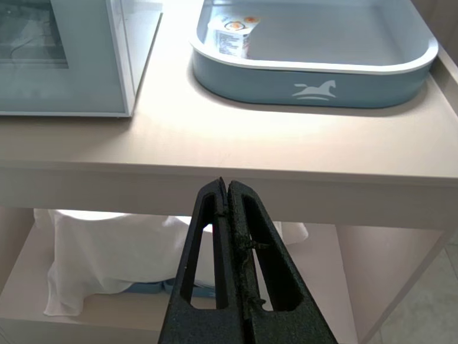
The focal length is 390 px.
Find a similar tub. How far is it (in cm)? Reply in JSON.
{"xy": [344, 52], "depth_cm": 61.8}
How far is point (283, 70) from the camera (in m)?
0.49
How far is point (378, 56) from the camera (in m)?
0.60
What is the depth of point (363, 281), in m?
0.81
